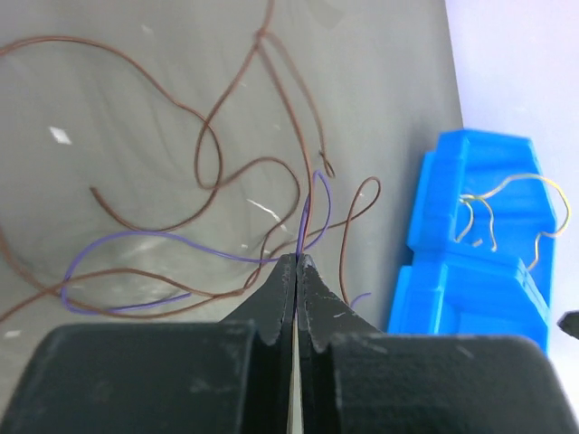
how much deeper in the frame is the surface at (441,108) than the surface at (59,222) Roughly 330 mm.
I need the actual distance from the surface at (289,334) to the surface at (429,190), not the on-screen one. Roughly 366 mm.
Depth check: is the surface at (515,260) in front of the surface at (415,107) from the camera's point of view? Yes.
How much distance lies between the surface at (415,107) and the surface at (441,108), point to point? Roughly 82 mm.
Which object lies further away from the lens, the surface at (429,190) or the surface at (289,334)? The surface at (429,190).
